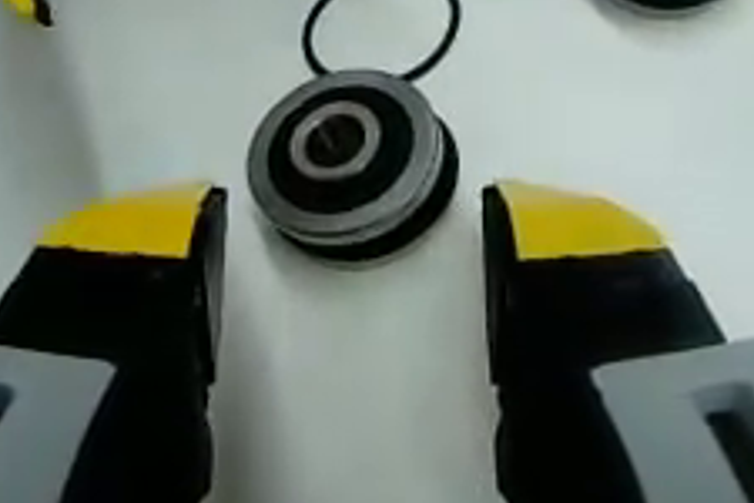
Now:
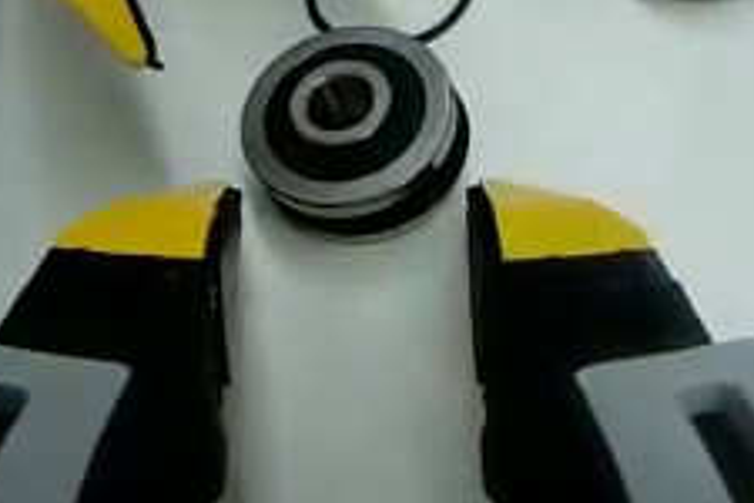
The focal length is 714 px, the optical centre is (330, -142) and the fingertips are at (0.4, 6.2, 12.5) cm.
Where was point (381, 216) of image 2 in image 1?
[379, 242]
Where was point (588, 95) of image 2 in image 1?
[568, 115]
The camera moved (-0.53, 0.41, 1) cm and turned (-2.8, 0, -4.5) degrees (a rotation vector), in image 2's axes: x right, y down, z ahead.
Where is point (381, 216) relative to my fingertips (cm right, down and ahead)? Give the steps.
Match in image 1: (379, 242)
Lens distortion: too large to triangulate
Depth ~ 11.5 cm
Right of the camera ~ 0.9 cm
Down from the camera ~ 6.3 cm
From the fingertips = (right, down, depth) - fingertips = (0.9, 6.3, 11.5) - (0.4, 6.2, 12.5) = (0.5, 0.1, -1.0) cm
Would closing now pinch that exact spot? yes
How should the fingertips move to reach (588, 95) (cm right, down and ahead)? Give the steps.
Match in image 1: (568, 115)
Lens distortion: large, but it has little effect on this depth
Without the rotation = (568, 115) rotated by (2.8, 0, 4.5) degrees = (545, 94)
Shift in x = 545 - 588 = -43 px
Pixels from centre = 545 - 330 = 215 px
Depth = (focal length * move right - pixels from centre * move ahead) / shift = (714 * (-0.53) - 215 * 1) / (-43) = (-378.42 - 215) / (-43) = -593.42 / (-43) = 13.8 cm
Right of the camera ~ 5.4 cm
Down from the camera ~ 5.0 cm
From the fingertips = (right, down, depth) - fingertips = (5.4, 5.0, 13.8) - (0.4, 6.2, 12.5) = (5.0, -1.2, 1.3) cm
Would closing now pinch that exact spot? no
